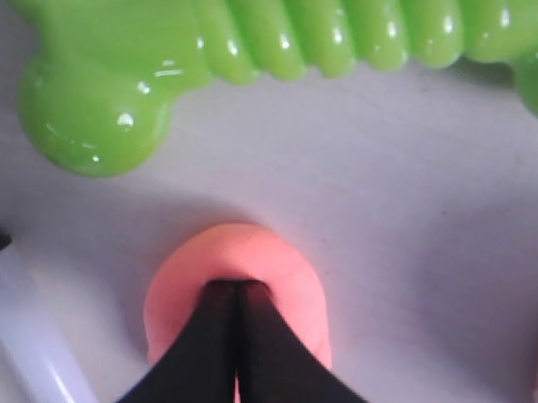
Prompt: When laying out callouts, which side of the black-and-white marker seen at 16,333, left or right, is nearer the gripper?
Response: right

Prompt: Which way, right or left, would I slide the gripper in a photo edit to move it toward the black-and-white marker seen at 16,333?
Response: left

